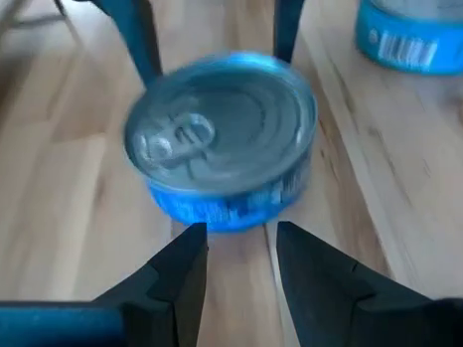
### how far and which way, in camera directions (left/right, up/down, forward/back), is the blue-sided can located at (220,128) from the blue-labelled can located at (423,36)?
11 centimeters to the left, 5 centimeters down, 3 centimeters back

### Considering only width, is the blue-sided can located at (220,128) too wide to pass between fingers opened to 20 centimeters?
No

